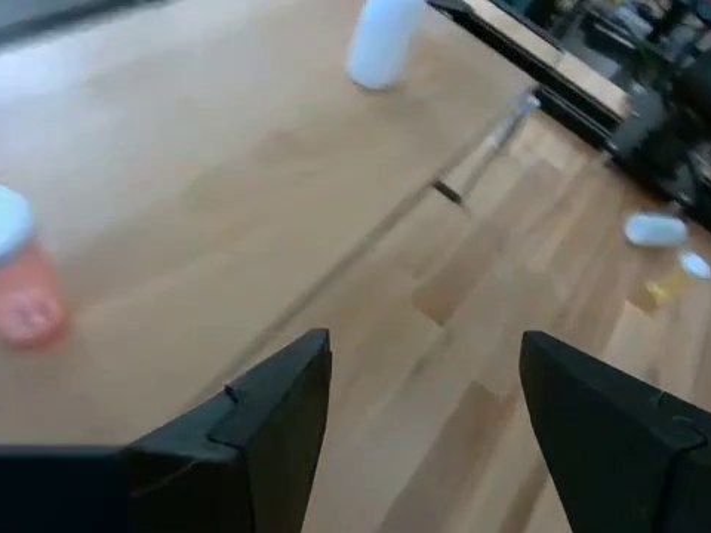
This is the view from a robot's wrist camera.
- What's farther from the viewpoint: the surface at [228, 370] or the surface at [259, 438]? Tell me briefly.
- That would be the surface at [228, 370].
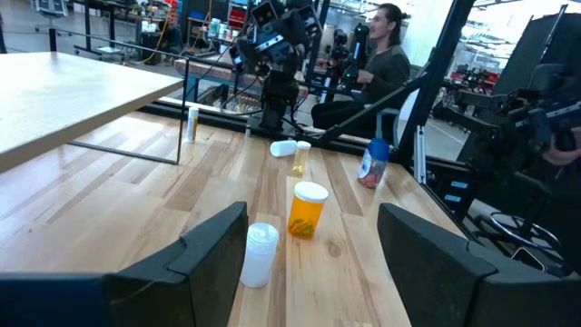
- What's farther from the viewpoint: the surface at [322, 165] or the surface at [182, 84]? Tell me briefly.
- That would be the surface at [322, 165].
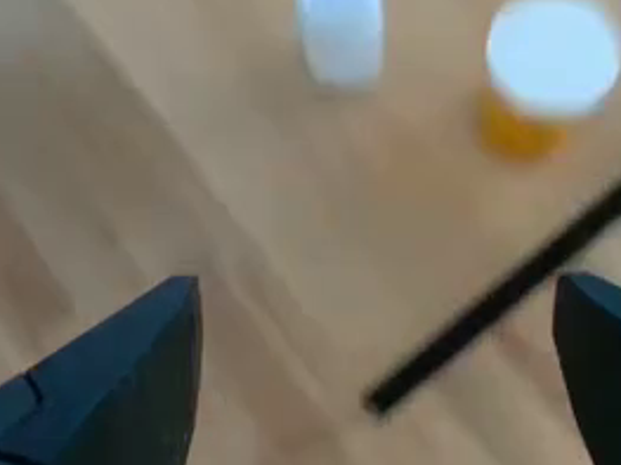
- What's farther from the viewpoint: the surface at [239, 241] or the surface at [329, 230]? Tell me briefly.
- That would be the surface at [239, 241].
